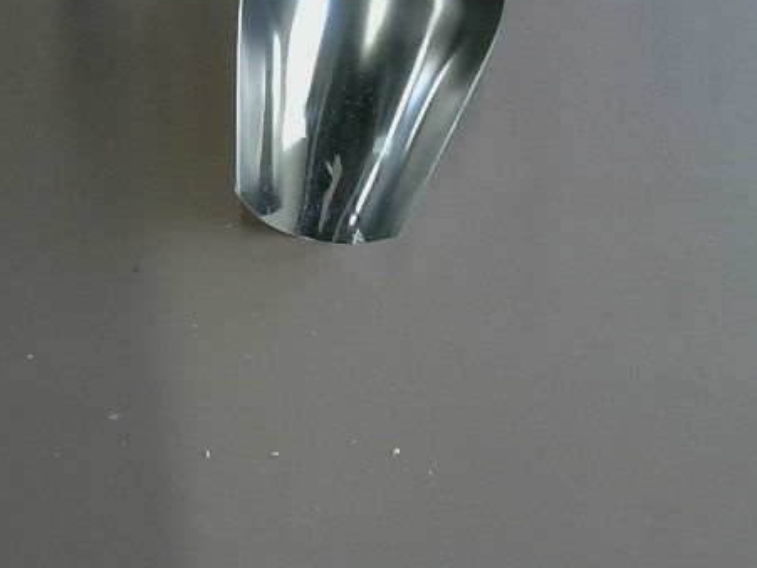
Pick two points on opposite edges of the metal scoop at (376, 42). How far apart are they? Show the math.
True size ~ 9.5 cm
Opposite edges: (237, 35), (488, 49)
Size in pixels = sqrt((488 - 237)**2 + (49 - 35)**2) = 251 px
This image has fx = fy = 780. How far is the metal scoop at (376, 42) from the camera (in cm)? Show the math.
Depth = focal length * true size / size in pixels = 780 * 9.5 / 251 = 29.5 cm
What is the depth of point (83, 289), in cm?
32.4
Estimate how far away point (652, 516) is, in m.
0.34
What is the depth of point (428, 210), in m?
0.33
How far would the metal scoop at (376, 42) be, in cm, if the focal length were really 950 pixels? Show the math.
Depth = focal length * true size / size in pixels = 950 * 9.5 / 251 = 36.0 cm
